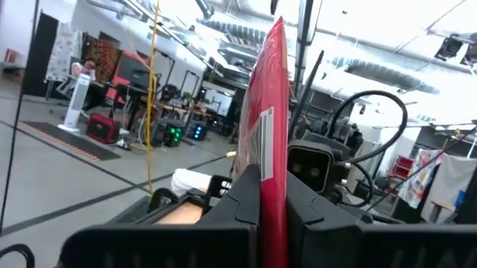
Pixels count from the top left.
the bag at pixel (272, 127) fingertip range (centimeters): 3.2
